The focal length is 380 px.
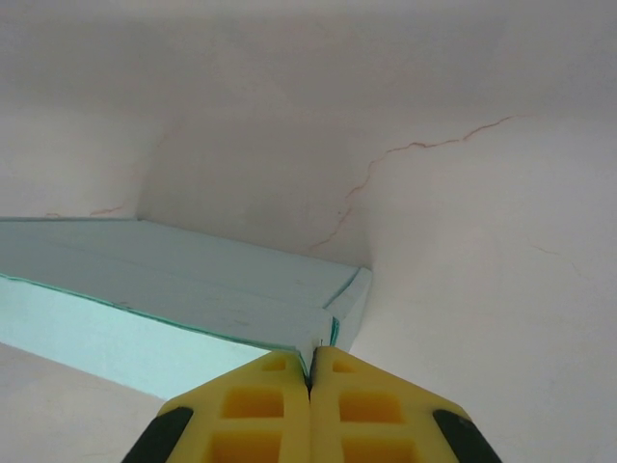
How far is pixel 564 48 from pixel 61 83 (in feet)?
1.000

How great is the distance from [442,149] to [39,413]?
0.321 m

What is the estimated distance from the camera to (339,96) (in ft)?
0.690

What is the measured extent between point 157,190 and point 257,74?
0.313 ft

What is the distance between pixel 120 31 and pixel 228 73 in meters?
0.085

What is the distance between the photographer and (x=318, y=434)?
5.6 centimetres

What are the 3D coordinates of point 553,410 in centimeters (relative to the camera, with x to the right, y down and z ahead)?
(12.2, 8.8, 18.5)

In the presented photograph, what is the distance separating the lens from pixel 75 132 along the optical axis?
256 millimetres

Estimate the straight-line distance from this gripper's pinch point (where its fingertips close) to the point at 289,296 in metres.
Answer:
0.045

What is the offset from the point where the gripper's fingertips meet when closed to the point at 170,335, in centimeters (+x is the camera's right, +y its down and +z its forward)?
(-4.0, -0.5, 1.2)

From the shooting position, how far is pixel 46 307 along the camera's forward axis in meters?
0.115

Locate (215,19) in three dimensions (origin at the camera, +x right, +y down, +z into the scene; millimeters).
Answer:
(-56, -129, 229)

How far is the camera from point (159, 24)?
239mm

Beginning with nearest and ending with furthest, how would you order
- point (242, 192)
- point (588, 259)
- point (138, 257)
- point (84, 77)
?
point (138, 257)
point (588, 259)
point (242, 192)
point (84, 77)

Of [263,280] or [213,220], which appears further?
[213,220]

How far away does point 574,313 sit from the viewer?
0.183 metres

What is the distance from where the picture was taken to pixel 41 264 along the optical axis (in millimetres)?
123

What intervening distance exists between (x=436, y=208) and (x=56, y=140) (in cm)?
25.5

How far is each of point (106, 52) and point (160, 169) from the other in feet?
0.293

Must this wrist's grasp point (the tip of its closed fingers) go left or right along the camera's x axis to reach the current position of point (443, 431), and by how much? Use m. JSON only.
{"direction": "right", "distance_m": 0.019}

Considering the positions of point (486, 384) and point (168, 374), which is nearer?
point (168, 374)

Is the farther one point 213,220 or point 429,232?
point 213,220

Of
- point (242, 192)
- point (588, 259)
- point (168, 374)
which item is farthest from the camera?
point (242, 192)

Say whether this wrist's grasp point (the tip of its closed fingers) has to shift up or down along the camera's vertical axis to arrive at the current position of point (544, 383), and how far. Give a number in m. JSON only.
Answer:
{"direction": "down", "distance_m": 0.042}

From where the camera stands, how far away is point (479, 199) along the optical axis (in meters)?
0.193

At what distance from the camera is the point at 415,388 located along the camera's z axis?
0.071m

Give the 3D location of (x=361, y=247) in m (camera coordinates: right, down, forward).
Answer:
(0.030, 0.009, 0.209)
